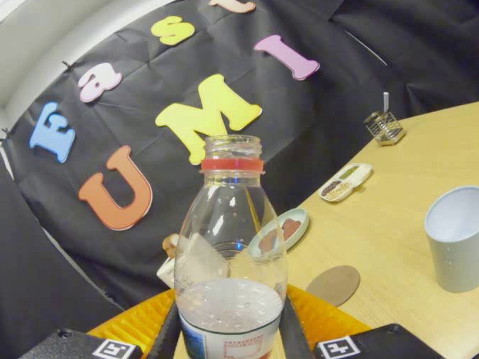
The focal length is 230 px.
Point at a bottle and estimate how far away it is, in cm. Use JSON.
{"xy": [229, 259], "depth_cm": 9.6}
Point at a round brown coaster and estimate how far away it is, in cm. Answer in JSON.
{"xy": [333, 286], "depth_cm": 30.3}
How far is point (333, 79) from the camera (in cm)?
77.2
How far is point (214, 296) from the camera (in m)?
0.09
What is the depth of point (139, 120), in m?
0.81
